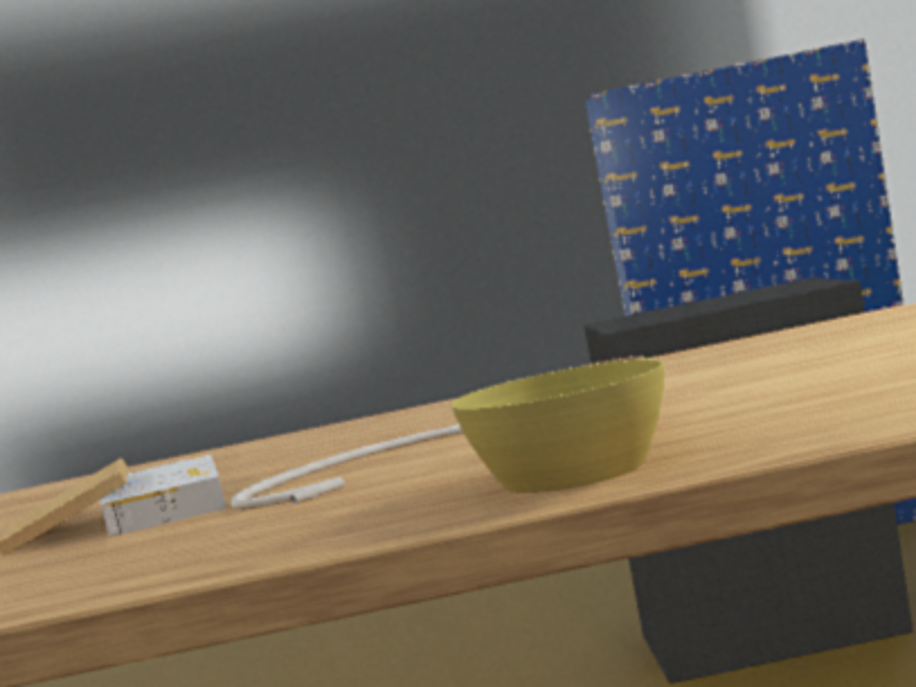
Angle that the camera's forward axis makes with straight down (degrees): 86
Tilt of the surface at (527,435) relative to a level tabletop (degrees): 71
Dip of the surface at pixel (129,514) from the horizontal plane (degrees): 90
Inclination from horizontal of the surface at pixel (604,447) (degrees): 65
